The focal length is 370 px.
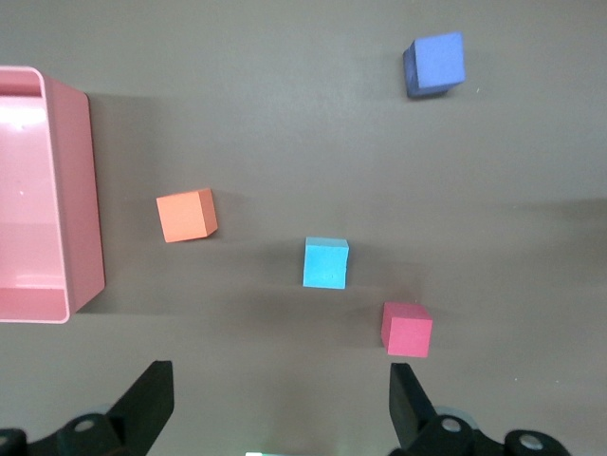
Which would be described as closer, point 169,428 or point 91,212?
point 91,212

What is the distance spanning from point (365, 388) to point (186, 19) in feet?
2.05

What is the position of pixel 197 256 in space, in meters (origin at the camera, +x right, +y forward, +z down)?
(-0.170, 0.575, 0.039)

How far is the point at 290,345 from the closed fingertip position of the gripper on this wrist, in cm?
45.2

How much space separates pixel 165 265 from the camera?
1.900ft

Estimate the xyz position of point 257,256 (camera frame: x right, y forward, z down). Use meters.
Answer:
(-0.076, 0.572, 0.037)

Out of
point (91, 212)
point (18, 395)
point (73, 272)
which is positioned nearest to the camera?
point (73, 272)

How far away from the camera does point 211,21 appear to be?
50.8 centimetres

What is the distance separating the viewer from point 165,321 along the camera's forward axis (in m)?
0.60

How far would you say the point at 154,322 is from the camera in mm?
599

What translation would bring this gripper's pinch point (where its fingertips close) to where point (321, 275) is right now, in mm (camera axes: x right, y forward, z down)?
(32, 347, -1)

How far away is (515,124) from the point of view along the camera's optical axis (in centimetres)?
52.3

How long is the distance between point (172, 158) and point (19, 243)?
0.29 meters

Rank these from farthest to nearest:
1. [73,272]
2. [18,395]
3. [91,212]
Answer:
[18,395] → [91,212] → [73,272]

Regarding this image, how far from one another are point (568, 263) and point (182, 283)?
1.973 feet

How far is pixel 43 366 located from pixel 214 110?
520 millimetres

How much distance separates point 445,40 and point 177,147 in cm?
39.0

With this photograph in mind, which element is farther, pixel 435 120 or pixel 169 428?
pixel 169 428

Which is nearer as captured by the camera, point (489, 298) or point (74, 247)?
point (74, 247)

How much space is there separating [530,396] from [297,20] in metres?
0.69

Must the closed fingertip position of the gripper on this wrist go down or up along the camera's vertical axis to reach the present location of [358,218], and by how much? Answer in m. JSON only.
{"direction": "up", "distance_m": 0.082}

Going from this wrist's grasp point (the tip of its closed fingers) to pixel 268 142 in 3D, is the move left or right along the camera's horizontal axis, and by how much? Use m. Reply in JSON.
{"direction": "left", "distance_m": 0.045}

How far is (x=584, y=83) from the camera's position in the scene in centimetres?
51.0

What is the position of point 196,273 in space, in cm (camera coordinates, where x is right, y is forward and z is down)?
(-17.3, 58.0, 6.5)

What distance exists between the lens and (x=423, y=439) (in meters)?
0.10

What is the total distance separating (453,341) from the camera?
590 millimetres

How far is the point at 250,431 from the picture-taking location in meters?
0.63
